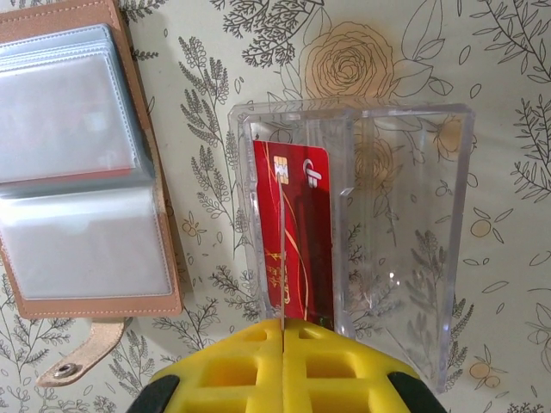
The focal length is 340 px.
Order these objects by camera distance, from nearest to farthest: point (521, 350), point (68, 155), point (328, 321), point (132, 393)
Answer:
point (328, 321)
point (68, 155)
point (521, 350)
point (132, 393)

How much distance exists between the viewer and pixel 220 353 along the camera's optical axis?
0.071 m

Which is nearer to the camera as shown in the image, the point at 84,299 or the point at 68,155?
the point at 68,155

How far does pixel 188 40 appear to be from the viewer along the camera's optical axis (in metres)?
0.150

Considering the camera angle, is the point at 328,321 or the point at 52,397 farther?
the point at 52,397

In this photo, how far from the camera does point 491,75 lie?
5.49 inches

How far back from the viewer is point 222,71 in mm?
153

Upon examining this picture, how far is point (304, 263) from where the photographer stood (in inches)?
5.50

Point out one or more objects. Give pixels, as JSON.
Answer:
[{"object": "clear plastic box", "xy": [405, 214]}]

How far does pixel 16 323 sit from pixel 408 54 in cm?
28.5

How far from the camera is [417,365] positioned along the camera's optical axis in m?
0.194

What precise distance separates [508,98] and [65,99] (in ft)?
0.642

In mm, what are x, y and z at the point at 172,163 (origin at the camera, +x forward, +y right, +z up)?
(171, -54, 22)

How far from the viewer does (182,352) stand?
0.214 meters

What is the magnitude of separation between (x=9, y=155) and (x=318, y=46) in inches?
6.21

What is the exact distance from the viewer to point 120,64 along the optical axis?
15.0 centimetres

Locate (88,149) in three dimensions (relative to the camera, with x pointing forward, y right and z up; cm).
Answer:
(15.9, -9.0, 2.7)

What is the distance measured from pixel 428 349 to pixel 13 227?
24.1cm
